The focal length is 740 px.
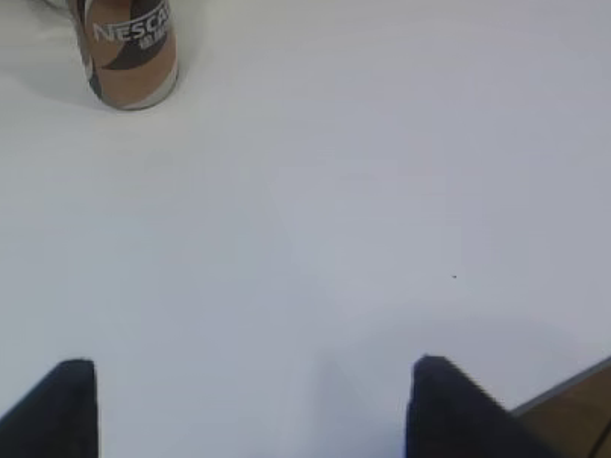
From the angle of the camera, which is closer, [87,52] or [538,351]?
[538,351]

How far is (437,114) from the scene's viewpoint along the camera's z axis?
458mm

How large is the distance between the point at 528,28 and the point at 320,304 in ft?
0.831

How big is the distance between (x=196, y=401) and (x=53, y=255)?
4.52 inches

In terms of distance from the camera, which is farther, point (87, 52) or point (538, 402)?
point (87, 52)

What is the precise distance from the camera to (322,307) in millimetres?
376

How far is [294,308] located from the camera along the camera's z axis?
375 millimetres

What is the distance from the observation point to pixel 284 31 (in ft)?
1.643

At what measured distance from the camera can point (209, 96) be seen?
463 millimetres

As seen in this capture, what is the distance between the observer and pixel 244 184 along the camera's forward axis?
422mm

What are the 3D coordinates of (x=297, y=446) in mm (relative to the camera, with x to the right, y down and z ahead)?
(-4, 96, 334)

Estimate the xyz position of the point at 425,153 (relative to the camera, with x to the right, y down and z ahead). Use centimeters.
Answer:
(6.9, -4.4, 43.9)

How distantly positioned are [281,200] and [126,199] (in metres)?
0.087

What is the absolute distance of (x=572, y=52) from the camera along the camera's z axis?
49.3 centimetres

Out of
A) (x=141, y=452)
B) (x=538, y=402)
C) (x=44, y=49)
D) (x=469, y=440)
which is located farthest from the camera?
(x=44, y=49)

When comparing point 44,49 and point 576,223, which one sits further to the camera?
point 44,49

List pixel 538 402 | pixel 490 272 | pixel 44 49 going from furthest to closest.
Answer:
pixel 44 49 → pixel 490 272 → pixel 538 402

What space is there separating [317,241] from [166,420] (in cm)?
12.3

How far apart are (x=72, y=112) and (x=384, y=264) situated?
0.214 meters

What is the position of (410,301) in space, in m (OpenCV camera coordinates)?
(0.052, 0.036, 0.381)

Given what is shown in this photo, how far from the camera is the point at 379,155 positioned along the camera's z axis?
0.437m

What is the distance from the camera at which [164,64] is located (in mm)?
439

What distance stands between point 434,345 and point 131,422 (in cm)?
14.7
